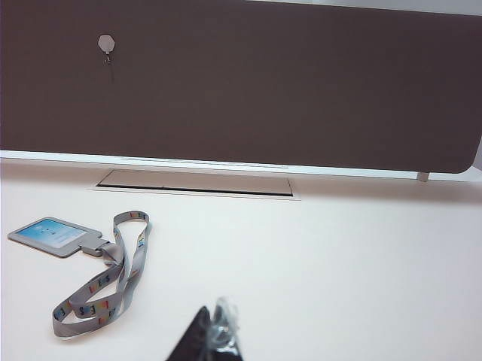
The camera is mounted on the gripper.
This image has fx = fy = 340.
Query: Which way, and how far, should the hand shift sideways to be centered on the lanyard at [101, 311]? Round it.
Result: Left 13 cm
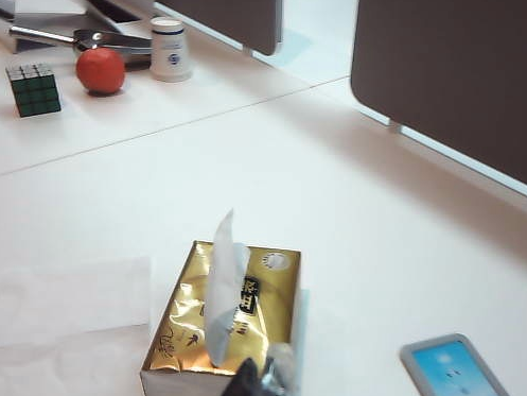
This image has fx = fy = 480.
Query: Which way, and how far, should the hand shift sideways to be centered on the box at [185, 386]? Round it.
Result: Left 8 cm
